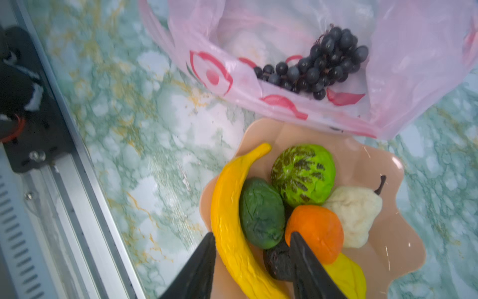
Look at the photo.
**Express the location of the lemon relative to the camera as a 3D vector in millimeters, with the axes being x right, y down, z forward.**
(101, 124, 173)

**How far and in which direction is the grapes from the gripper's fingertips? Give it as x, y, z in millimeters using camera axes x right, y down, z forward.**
(102, -158, 150)

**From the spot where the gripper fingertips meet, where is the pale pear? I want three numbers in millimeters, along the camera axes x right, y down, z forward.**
(115, 19, 87)

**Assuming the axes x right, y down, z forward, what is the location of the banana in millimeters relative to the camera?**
(-18, 59, 172)

